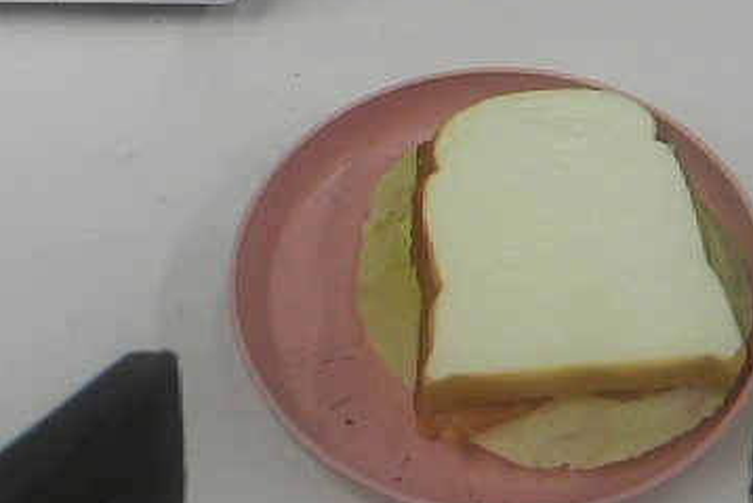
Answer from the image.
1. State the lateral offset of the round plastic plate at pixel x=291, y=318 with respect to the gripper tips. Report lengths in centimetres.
6.5 cm to the left
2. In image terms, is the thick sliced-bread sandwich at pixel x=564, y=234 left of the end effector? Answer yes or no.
no
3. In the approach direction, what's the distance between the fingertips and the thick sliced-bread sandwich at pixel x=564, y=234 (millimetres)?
approximately 244 mm
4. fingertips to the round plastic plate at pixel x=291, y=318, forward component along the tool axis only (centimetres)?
approximately 26.4 cm
